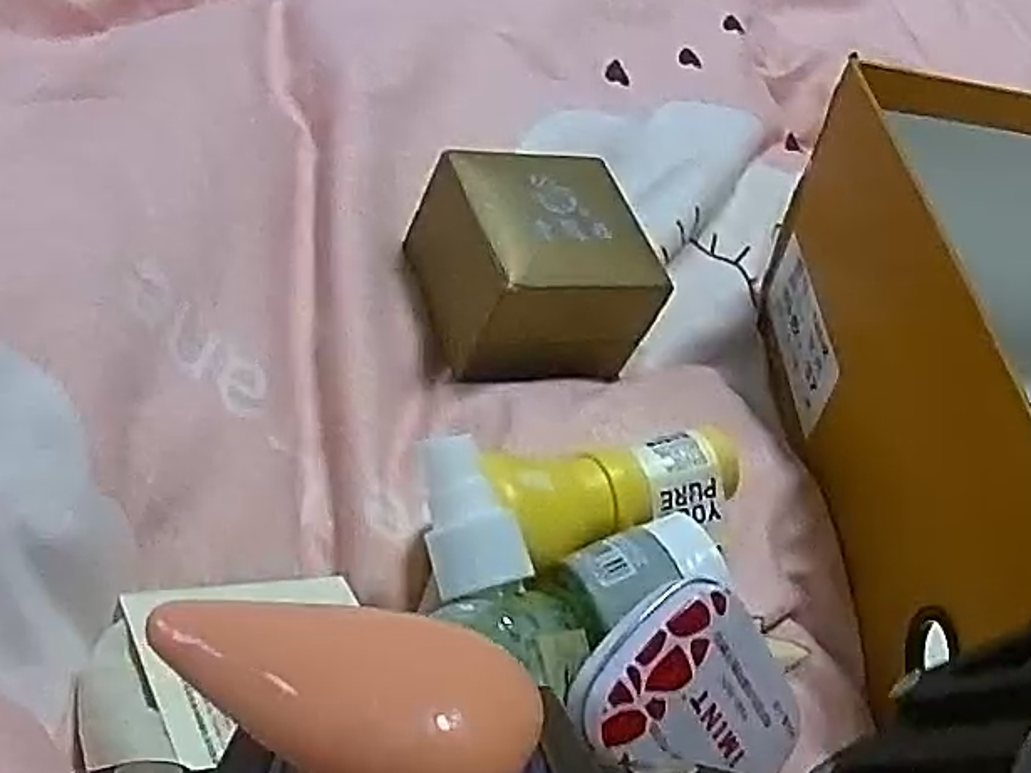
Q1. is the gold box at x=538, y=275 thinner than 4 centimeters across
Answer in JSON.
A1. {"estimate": false}

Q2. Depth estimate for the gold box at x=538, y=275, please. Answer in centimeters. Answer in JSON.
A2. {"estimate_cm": 35.4}

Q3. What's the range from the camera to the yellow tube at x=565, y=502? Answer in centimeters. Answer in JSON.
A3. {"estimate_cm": 31.4}

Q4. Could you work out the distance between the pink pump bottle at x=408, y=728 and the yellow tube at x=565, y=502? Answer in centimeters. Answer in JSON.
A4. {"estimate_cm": 20.5}

